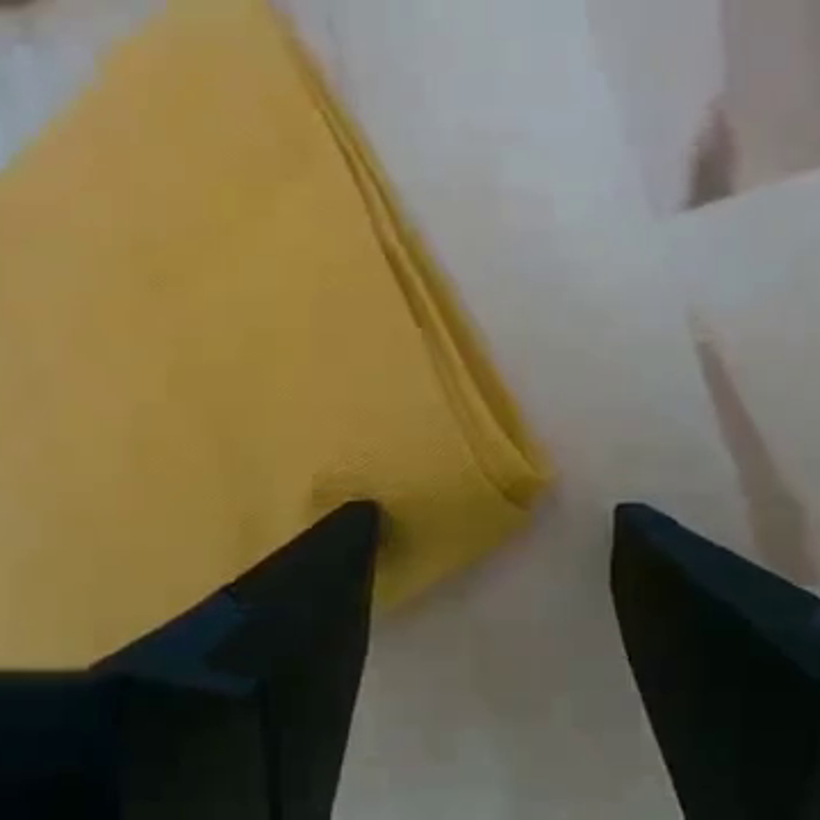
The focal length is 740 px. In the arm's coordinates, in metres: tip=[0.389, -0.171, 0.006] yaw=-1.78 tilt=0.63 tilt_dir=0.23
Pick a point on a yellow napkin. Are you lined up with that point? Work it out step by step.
Yellow napkin: pixel (151, 361)
Spot straight below the gripper: (508, 548)
Offset right in the picture ≈ -0.065 m
Offset up in the picture ≈ 0.035 m
Picture right, in the arm's axes = (cos(yaw), sin(yaw)) = (cos(-1.78), sin(-1.78)) = (-0.208, -0.978)
Picture up, in the arm's axes = (-sin(yaw), cos(yaw)) = (0.978, -0.208)
Move = offset right × picture right + offset up × picture up = -0.065 × (-0.208, -0.978) + 0.035 × (0.978, -0.208) = (0.048, 0.056) m
Target = tip + move = (0.389, -0.171) + (0.048, 0.056) = (0.437, -0.115) m
Length of the move = √(0.048² + 0.056²) = 0.074 m
Lined up (within 0.02 m)? 0.074 ≥ 0.02, so no
